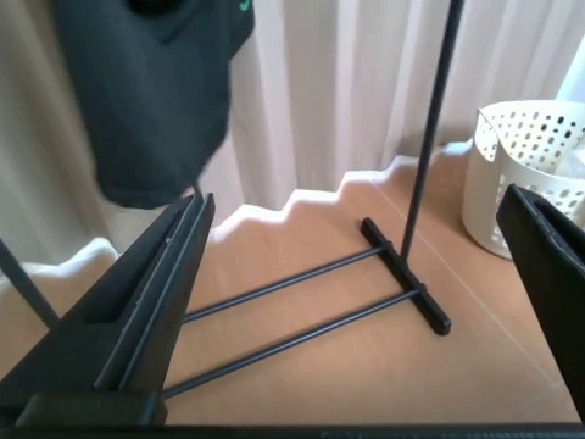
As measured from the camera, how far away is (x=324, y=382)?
34.84 inches

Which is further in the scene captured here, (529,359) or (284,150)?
(284,150)

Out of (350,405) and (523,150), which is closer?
(350,405)

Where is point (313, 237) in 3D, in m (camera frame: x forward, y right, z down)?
(1.213, 0.070, 0.054)

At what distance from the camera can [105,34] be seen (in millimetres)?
406

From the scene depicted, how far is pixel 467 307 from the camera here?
0.99m

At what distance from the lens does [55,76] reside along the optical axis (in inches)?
32.44

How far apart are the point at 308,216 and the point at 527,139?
0.72m

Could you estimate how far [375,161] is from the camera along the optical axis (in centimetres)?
134.9

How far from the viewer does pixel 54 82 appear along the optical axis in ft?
2.74

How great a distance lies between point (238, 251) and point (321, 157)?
0.39 metres

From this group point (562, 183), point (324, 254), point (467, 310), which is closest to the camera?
point (562, 183)

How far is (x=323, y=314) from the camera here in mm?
1014

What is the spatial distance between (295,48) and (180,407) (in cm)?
90.1

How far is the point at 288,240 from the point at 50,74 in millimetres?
702

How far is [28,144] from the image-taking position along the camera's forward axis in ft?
3.02

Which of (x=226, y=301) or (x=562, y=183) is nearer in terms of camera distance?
(x=562, y=183)

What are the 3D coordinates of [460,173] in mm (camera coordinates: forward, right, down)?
(1395, 611, -166)

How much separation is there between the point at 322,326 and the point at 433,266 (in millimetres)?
377

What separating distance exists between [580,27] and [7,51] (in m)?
1.64

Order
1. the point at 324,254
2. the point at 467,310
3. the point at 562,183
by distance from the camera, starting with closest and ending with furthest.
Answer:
the point at 562,183
the point at 467,310
the point at 324,254

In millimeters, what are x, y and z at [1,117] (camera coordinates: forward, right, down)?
(865, -596, -210)

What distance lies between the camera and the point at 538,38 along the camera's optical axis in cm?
124.0
